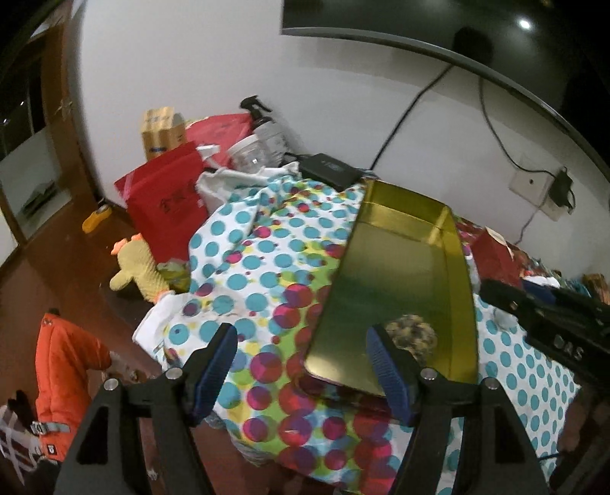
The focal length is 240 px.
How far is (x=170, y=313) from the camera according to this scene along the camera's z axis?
0.345 metres

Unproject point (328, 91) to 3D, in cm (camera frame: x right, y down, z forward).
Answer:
(5.7, -35.8, 39.0)

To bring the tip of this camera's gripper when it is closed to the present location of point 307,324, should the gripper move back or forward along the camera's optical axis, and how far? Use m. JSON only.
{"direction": "forward", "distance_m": 0.101}

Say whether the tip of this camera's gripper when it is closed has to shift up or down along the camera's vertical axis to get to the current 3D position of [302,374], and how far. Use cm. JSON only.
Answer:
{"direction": "down", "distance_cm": 6.5}

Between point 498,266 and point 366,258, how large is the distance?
17.7cm

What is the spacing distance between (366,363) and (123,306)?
0.455 m

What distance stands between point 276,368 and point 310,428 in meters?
0.064

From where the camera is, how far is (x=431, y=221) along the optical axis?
1.207 feet

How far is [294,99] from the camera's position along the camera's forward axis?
43.2 centimetres

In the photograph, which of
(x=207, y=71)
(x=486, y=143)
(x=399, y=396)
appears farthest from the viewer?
(x=207, y=71)

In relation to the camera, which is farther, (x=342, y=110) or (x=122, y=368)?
(x=122, y=368)

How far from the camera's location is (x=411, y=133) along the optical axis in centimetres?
37.7

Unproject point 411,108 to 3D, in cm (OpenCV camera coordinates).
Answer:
(20.4, -28.5, 32.8)

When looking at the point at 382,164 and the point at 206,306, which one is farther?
the point at 382,164

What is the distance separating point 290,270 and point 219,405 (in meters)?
0.172

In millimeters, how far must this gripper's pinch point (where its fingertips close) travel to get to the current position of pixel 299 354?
93

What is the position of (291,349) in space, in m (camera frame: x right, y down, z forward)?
(-0.009, 0.082, 0.211)

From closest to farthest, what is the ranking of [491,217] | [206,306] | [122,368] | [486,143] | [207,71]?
[206,306], [486,143], [491,217], [207,71], [122,368]

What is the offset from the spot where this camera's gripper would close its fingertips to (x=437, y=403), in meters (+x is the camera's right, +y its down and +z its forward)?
(0.044, 0.011, -0.074)

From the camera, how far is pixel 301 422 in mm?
163

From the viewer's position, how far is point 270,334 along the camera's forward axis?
0.220m

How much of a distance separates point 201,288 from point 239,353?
0.094m

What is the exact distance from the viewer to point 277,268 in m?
0.282

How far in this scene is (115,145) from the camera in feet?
2.729

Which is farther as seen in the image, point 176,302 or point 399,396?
point 176,302

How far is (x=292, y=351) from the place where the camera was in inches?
8.28

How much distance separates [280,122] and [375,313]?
1.558 ft
